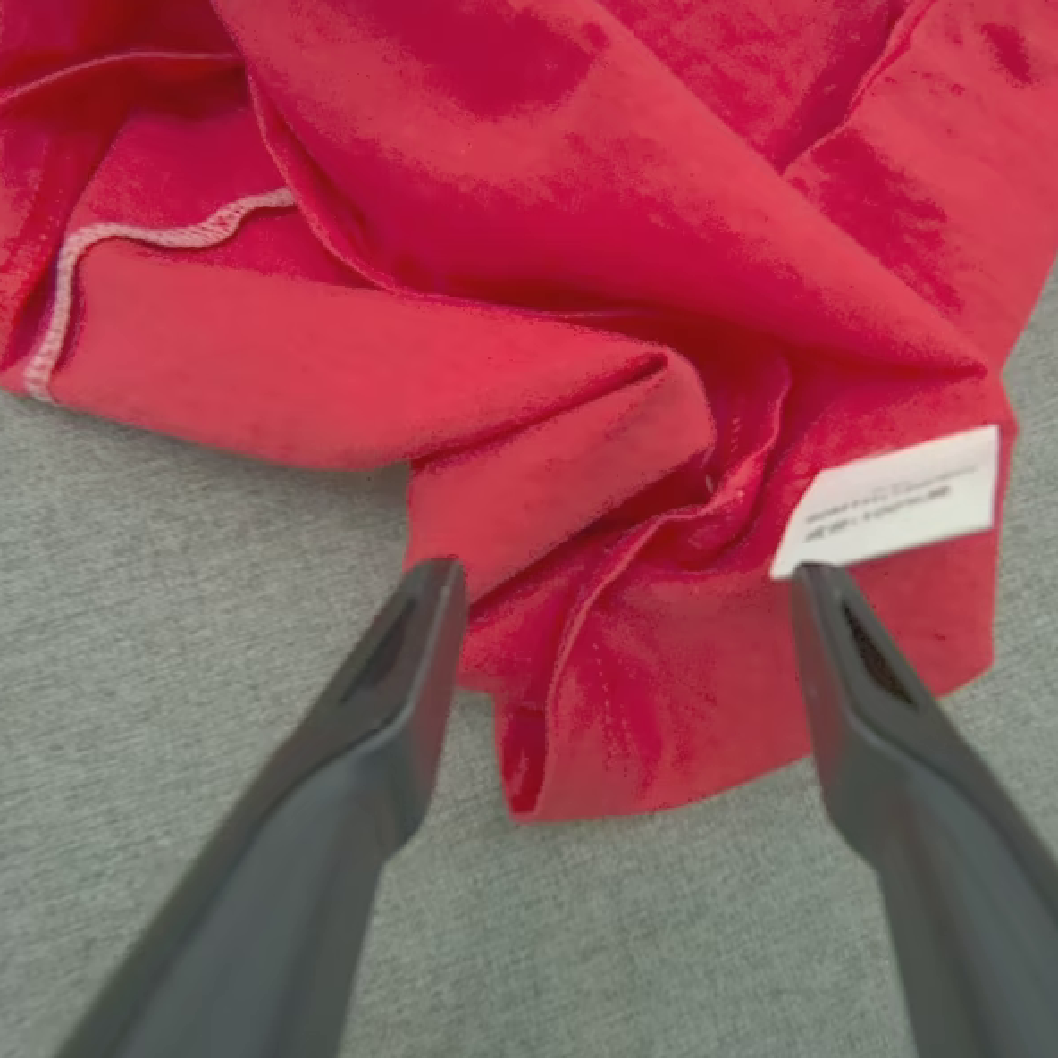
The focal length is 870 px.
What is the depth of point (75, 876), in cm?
14.8
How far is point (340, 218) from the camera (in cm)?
16.5
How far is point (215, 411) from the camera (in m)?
0.153
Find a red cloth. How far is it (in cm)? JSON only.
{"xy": [694, 172], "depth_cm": 13.2}
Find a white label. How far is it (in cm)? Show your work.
Position in the image: (892, 503)
Endpoints: (787, 527), (997, 475)
Span in pixels = √((997 - 787)² + (527 - 475)²) = 216 px
True span ≈ 3.1 cm
Distance from the camera = focal length · true span / span in pixels = 870 · 3.1 / 216 = 12.5 cm
